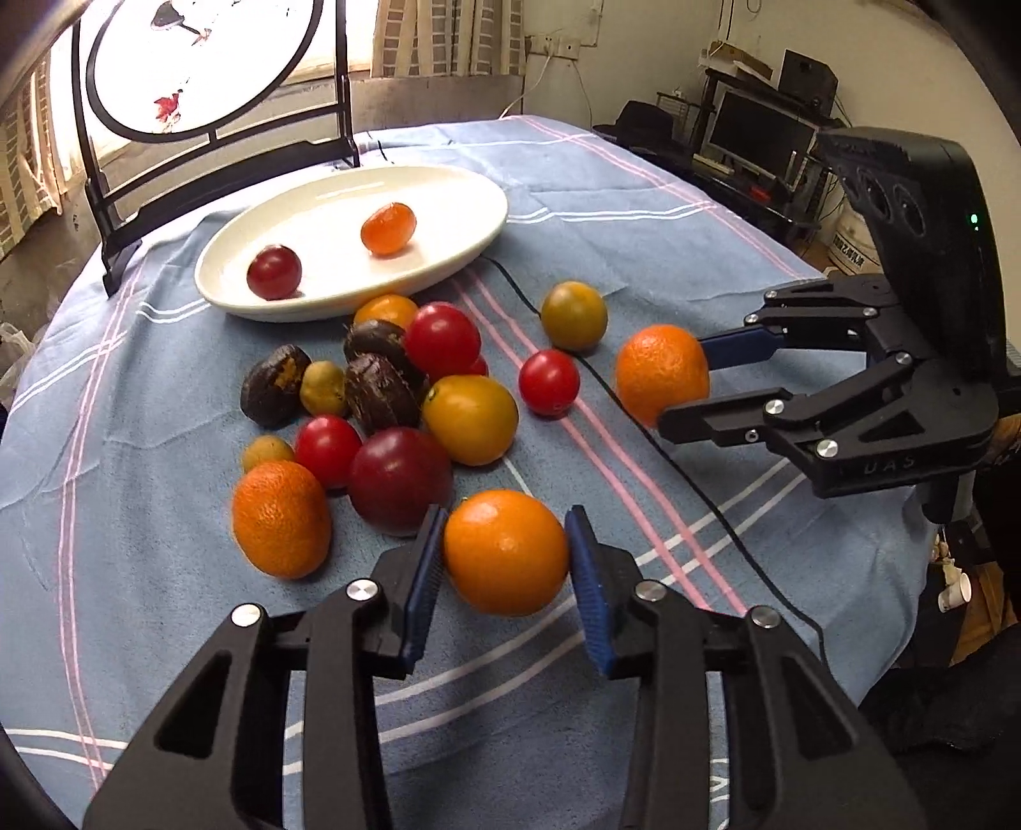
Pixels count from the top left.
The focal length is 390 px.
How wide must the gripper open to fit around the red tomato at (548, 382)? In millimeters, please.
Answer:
~30 mm.
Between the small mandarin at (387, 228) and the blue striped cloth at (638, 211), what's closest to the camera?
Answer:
The small mandarin.
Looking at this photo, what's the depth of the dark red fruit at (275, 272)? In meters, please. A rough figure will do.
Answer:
~0.21 m.
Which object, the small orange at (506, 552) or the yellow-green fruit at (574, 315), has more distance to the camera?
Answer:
The yellow-green fruit.
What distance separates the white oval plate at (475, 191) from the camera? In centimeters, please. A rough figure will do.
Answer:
~31 cm.
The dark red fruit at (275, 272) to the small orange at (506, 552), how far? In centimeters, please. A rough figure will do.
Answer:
~22 cm.
